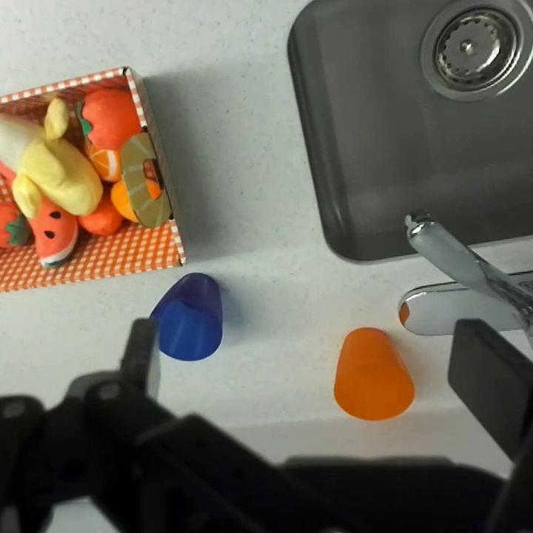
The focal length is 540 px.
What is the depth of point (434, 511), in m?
0.085
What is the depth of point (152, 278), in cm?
62.9
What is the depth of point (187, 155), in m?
0.551
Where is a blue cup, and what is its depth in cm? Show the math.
Location: (190, 319)
Edge pixels: (182, 277), (191, 361)
Apparent size = √((191 - 182)² + (361 - 277)²) = 84 px
Real size ≈ 9.1 cm
Distance from the camera = focal length × real size / apparent size = 540 × 9.1 / 84 = 58.5 cm
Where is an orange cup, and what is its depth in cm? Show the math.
Location: (373, 376)
Edge pixels: (374, 327), (374, 421)
Apparent size = 421 - 327 = 94 px
Real size ≈ 10.1 cm
Distance from the camera = focal length × real size / apparent size = 540 × 10.1 / 94 = 58.0 cm
